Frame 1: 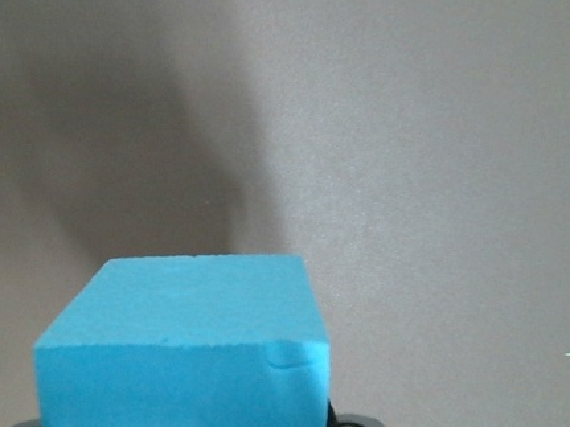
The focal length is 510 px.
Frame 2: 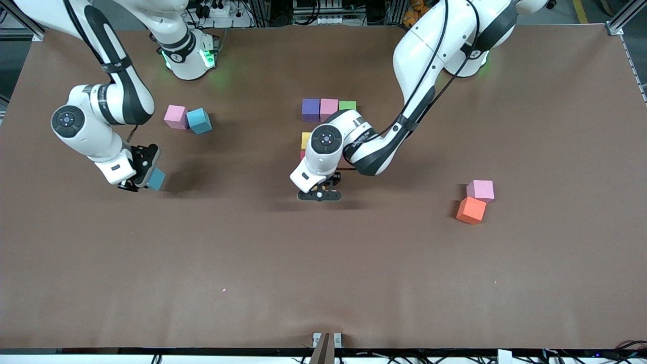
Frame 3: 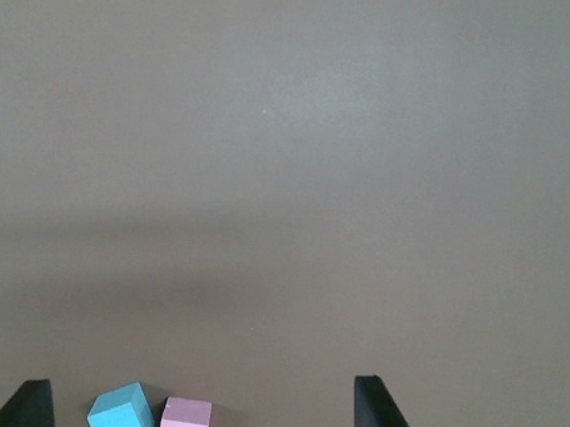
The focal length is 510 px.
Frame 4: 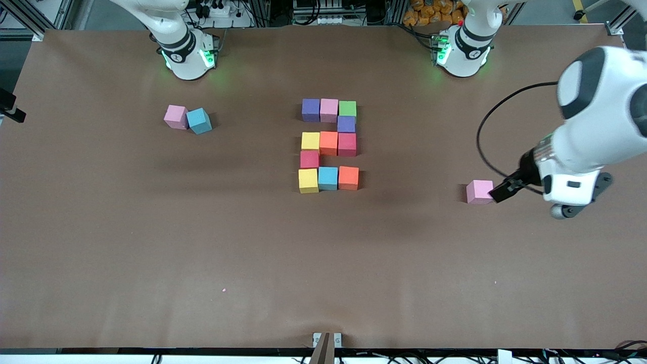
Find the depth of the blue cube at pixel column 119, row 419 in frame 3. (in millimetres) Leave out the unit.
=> 619
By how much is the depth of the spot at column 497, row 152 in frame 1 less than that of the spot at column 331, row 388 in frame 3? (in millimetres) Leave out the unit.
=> 457
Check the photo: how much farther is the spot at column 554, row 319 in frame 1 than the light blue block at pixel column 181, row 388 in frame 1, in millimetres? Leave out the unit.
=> 151
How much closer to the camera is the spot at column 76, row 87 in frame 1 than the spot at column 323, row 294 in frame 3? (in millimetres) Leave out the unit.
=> 462
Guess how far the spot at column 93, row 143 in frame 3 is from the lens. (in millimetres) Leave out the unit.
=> 629
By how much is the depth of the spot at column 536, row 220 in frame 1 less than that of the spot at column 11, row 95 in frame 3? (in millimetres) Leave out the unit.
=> 369
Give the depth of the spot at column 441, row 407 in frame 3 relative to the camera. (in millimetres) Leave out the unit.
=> 706
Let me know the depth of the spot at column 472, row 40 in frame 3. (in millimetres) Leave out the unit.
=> 643
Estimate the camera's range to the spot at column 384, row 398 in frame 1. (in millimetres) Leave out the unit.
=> 253
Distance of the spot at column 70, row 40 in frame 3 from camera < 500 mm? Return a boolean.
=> False
